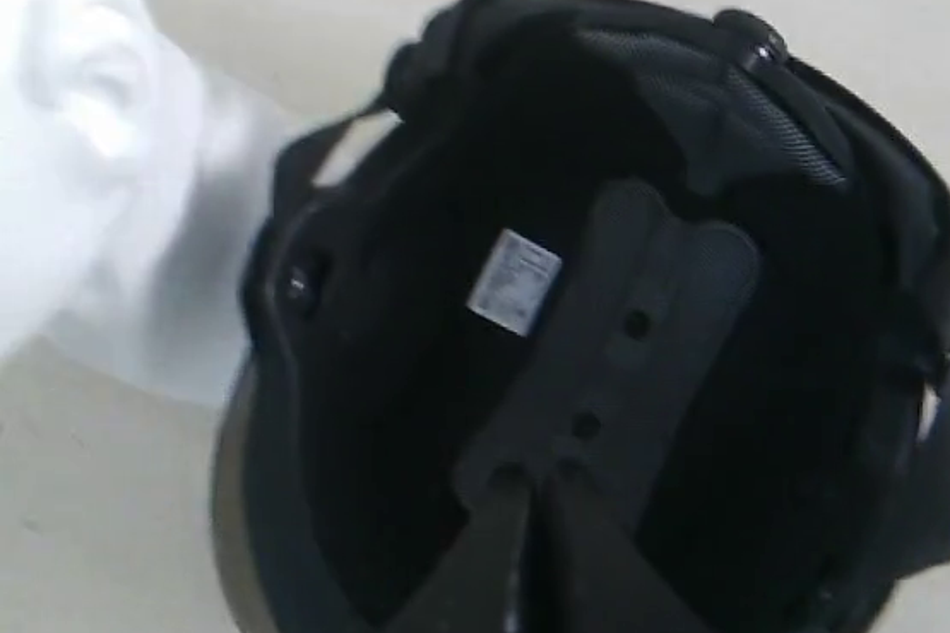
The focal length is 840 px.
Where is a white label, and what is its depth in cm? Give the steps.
Location: (519, 274)
Endpoints: (495, 323), (535, 243)
Apparent size = sqrt((535 - 495)**2 + (323 - 243)**2) = 89 px
Physical size ~ 4.0 cm
Depth = focal length * physical size / apparent size = 840 * 4.0 / 89 = 37.8 cm
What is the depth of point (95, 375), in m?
0.416
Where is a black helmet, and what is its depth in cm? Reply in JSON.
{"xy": [637, 257], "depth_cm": 37.6}
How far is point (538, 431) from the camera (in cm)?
36.2
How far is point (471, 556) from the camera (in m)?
0.089
